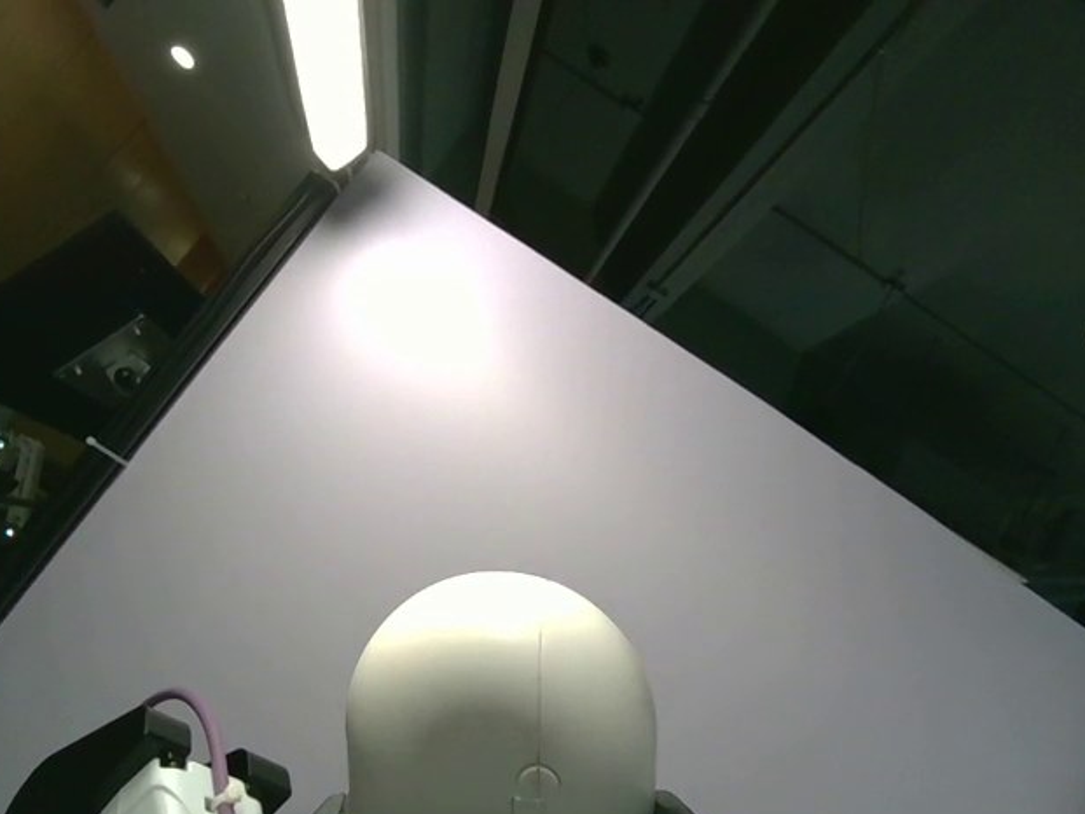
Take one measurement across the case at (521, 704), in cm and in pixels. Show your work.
Physical size ≈ 3.7 cm
Endpoints: (348, 704), (652, 704)
Size in the image = 652 − 348 = 304 px
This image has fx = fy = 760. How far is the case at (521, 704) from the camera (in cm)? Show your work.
Depth = focal length × physical size ÷ size in the image = 760 × 3.7 ÷ 304 = 9.2 cm
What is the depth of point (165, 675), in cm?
67.6
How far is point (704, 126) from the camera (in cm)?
245.6
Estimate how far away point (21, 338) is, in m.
0.72
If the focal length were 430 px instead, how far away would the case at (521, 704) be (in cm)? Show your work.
Depth = focal length × physical size ÷ size in the image = 430 × 3.7 ÷ 304 = 5.2 cm
